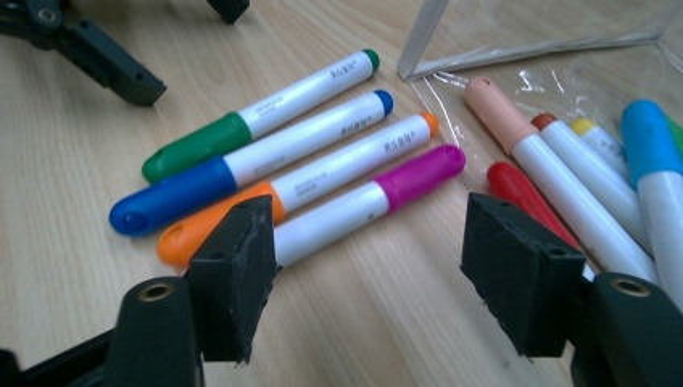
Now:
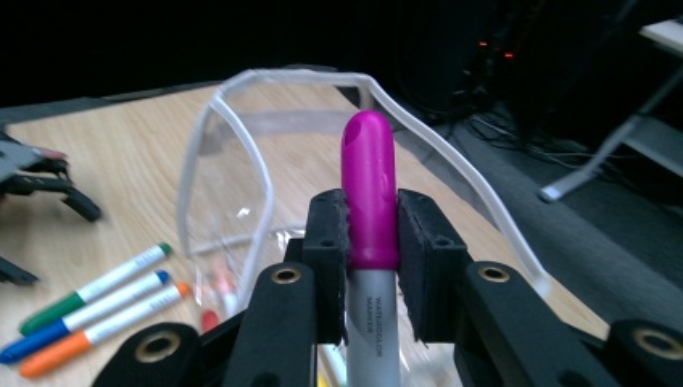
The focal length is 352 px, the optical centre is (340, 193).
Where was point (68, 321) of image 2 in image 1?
[234, 165]
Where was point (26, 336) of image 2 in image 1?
[154, 186]
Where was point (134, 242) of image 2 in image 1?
[305, 54]
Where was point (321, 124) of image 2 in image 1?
out of view
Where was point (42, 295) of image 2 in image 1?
[169, 124]
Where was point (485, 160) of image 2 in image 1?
hidden
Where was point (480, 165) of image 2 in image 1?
hidden
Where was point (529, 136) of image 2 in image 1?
out of view
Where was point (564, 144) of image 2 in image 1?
out of view
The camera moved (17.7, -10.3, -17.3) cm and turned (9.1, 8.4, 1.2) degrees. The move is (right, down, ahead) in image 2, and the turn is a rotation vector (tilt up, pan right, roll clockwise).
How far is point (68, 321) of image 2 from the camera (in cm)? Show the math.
Same point in image 1: (234, 165)
Lens distortion: small
Corrected for the turn = (234, 165) rotated by (-9.1, -8.4, -1.2) degrees = (175, 224)
Shift in x = 175 - 68 = 107 px
Pixels from centre = 175 - 340 = -165 px
Depth = (focal length × move right - pixels from centre × move ahead) / shift = (352 × 17.7 - (-165) × (-17.3)) / 107 = (6230.4 - 2854.5) / 107 = 3375.9 / 107 = 31.6 cm
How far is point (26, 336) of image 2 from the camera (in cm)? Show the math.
Same point in image 1: (154, 186)
Lens distortion: small
Corrected for the turn = (154, 186) rotated by (-9.1, -8.4, -1.2) degrees = (80, 249)
Shift in y = 249 - 336 = -87 px
Pixels from centre = 249 - 193 = 56 px
Depth = (focal length × move down - pixels from centre × move ahead) / shift = (352 × (-10.3) - 56 × (-17.3)) / (-87) = (-3625.6 - (-968.8)) / (-87) = -2656.8 / (-87) = 30.5 cm
